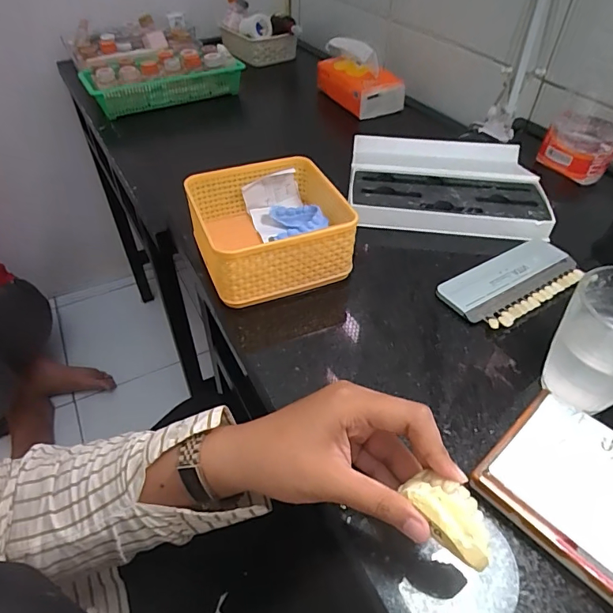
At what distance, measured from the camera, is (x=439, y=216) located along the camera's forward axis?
0.469m

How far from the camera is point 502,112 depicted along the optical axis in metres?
0.629

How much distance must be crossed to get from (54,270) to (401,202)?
1.279 m

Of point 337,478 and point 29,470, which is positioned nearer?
point 337,478

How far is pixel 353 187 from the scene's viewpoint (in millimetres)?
498

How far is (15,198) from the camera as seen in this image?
4.111 ft

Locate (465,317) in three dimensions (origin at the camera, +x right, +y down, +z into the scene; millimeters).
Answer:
(138, 9, 387)

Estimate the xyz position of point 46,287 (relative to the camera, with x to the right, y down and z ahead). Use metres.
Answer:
(-0.824, -0.059, 1.417)

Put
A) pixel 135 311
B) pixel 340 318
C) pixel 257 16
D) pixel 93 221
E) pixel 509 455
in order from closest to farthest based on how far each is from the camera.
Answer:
1. pixel 509 455
2. pixel 340 318
3. pixel 257 16
4. pixel 93 221
5. pixel 135 311

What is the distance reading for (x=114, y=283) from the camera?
4.767 ft

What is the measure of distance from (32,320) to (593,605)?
1.194 metres

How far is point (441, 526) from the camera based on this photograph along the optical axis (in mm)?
224

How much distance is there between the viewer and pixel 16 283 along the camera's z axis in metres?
1.119

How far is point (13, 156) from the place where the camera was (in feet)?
3.829

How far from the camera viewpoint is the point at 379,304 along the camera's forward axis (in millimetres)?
401

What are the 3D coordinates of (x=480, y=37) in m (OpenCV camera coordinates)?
(0.418, -0.645, 1.073)

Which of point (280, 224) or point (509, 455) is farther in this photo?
point (280, 224)

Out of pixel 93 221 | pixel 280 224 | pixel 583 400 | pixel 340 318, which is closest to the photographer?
pixel 583 400

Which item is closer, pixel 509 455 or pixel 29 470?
pixel 509 455

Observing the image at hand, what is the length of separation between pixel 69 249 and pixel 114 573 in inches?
46.82

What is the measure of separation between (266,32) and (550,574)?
3.498ft

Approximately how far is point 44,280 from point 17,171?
0.350 m

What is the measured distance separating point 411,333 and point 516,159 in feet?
1.149
